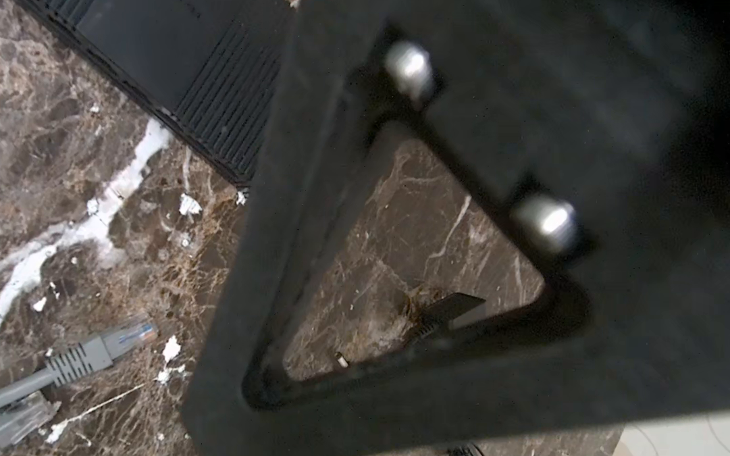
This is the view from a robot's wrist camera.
(1) Could you tell me how far apart point (192, 220) and point (88, 160) really are?
[A] 3.0 inches [B] 1.9 inches
Solution: [B]
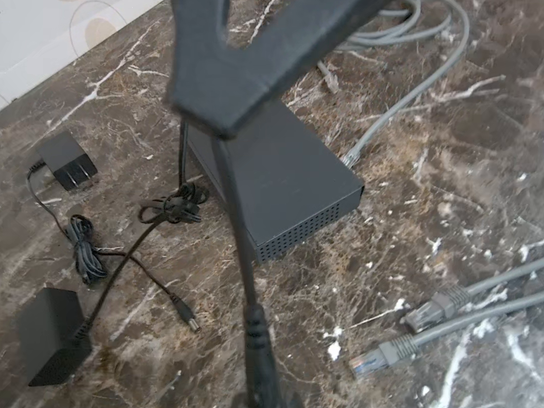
(2) Could you tell me how far apart point (274, 61) and point (485, 403) really are?
[A] 5.4 inches [B] 9.0 inches [C] 3.2 inches [D] 1.9 inches
Solution: [B]
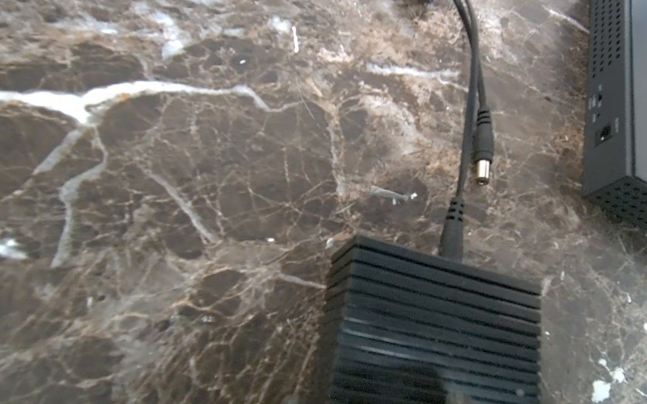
(3) Could you tell me how far apart point (265, 261) and point (226, 88) really are?
[A] 4.3 inches [B] 2.5 inches [C] 1.5 inches
Solution: [B]
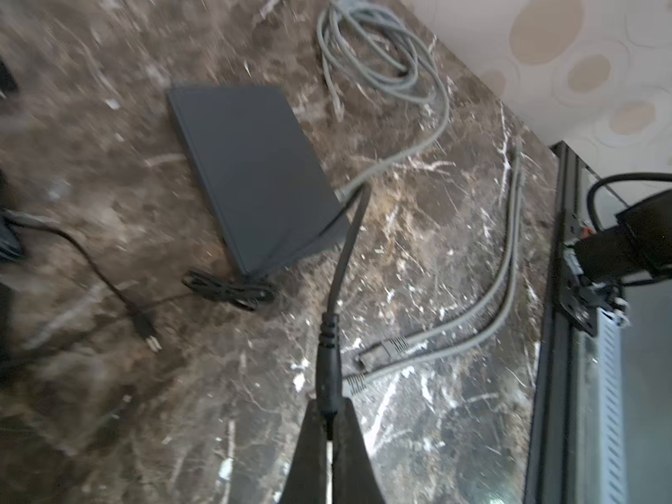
(4) Could you tell me how far apart point (106, 16) and point (100, 300) really are?
[A] 9.9 inches [B] 20.0 inches
Solution: [A]
